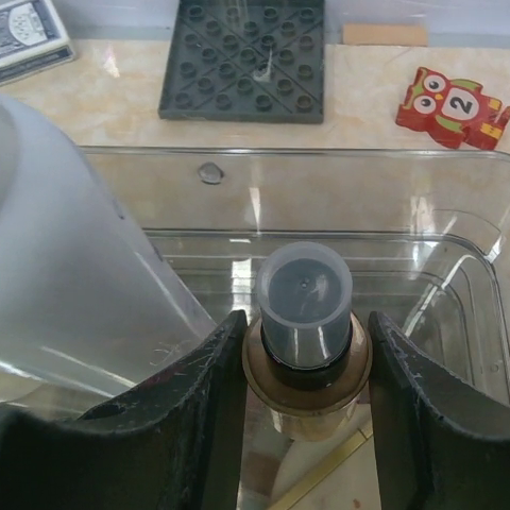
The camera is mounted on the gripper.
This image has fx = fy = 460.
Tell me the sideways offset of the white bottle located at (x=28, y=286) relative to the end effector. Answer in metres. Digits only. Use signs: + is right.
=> -0.042
